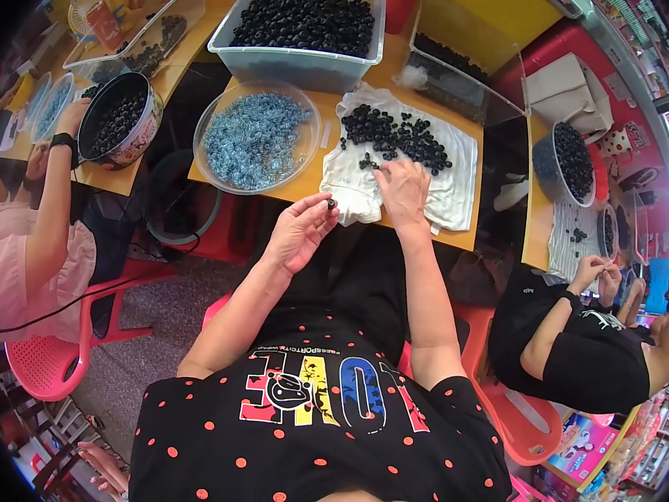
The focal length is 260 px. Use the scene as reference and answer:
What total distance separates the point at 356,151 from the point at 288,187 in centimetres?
14.5

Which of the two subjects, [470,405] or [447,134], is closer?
[470,405]

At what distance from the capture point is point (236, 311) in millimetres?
350

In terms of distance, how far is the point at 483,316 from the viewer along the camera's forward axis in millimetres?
775

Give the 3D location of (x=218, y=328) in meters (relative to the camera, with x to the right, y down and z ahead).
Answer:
(-0.172, 0.114, 0.343)

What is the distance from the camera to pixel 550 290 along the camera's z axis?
0.56 meters

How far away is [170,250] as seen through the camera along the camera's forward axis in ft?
2.88

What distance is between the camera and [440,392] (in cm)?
27.2

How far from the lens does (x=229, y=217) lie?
0.65 m

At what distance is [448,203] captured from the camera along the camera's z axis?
48.7 centimetres

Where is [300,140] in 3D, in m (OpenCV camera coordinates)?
(-0.065, -0.206, 0.450)

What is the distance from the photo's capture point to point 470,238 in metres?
0.50

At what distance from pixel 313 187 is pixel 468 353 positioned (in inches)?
28.20

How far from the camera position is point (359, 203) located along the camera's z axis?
1.510ft

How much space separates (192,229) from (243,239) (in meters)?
0.19

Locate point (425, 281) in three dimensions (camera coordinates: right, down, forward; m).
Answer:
(0.140, 0.047, 0.380)

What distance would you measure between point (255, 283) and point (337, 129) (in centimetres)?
32.3

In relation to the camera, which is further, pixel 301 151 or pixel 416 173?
pixel 301 151

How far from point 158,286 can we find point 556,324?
4.339ft

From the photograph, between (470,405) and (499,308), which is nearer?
(470,405)

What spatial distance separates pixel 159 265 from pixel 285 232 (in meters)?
0.83

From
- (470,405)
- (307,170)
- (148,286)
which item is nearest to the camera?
(470,405)

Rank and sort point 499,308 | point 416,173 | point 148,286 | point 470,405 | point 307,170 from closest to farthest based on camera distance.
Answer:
point 470,405, point 416,173, point 307,170, point 499,308, point 148,286
